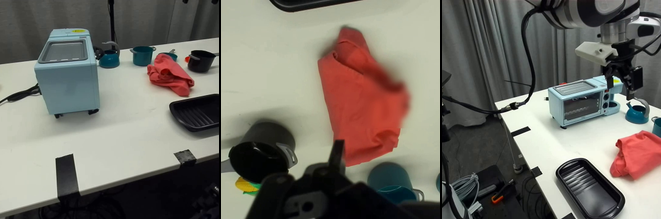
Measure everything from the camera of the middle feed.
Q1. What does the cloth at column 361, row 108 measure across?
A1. 15.1 centimeters

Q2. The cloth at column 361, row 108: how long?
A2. 24.4 centimeters

